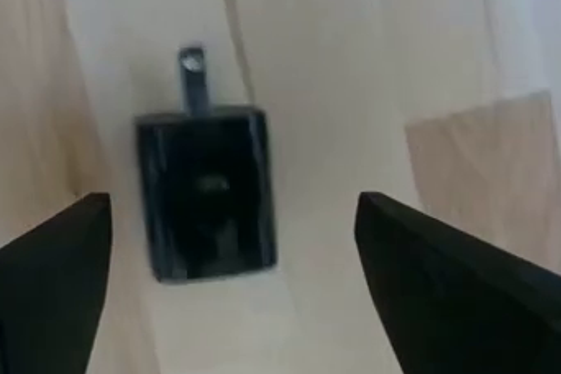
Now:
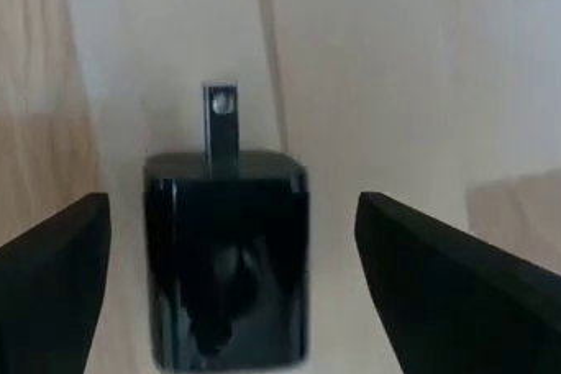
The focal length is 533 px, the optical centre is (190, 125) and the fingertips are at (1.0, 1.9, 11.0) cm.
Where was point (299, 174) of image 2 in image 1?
[258, 115]
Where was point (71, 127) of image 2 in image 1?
[71, 98]
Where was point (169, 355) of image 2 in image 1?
[165, 268]
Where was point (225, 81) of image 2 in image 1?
[193, 43]
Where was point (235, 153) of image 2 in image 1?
[206, 100]
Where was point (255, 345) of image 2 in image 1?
[233, 256]
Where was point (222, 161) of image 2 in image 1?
[196, 108]
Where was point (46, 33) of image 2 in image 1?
[44, 20]
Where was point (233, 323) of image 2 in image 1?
[214, 240]
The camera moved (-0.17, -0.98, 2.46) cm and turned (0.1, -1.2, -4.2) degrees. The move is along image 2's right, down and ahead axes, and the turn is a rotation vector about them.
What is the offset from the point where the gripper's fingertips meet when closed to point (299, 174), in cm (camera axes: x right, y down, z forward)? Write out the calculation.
Same point in image 1: (258, 115)
Lens distortion: small
Without the rotation = (258, 115) rotated by (-0.1, 1.2, 4.2) degrees = (270, 121)
Disparity in y = 121 - 174 = -53 px
Pixels from centre = 121 - 125 = -4 px
Depth = (focal length * move down - pixels from centre * move ahead) / disparity = (533 * (-0.98) - (-4) * 2.46) / (-53) = (-522.34 - (-9.84)) / (-53) = -512.5 / (-53) = 9.7 cm
Right of the camera = (x - centre x) * depth / focal length = (299 - 190) * 9.7 / 533 = 2.0 cm
Down from the camera = (y - centre y) * depth / focal length = (174 - 125) * 9.7 / 533 = 0.9 cm
From the fingertips = (right, down, depth) - fingertips = (2.0, 0.9, 9.7) - (1.0, 1.9, 11.0) = (1.0, -1.0, -1.3) cm
Would the fingertips close on that exact spot? maybe
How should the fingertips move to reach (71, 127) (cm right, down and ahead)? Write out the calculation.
Same point in image 1: (71, 98)
Lens distortion: small
Without the rotation = (71, 98) rotated by (-0.1, 1.2, 4.2) degrees = (85, 91)
Disparity in y = 91 - 127 = -36 px
Pixels from centre = 91 - 125 = -34 px
Depth = (focal length * move down - pixels from centre * move ahead) / disparity = (533 * (-0.98) - (-34) * 2.46) / (-36) = (-522.34 - (-83.64)) / (-36) = -438.7 / (-36) = 12.2 cm
Right of the camera = (x - centre x) * depth / focal length = (71 - 190) * 12.2 / 533 = -2.7 cm
Down from the camera = (y - centre y) * depth / focal length = (127 - 125) * 12.2 / 533 = 0.0 cm
From the fingertips = (right, down, depth) - fingertips = (-2.7, 0.0, 12.2) - (1.0, 1.9, 11.0) = (-3.7, -1.9, 1.2) cm
Would the fingertips close on that exact spot? no
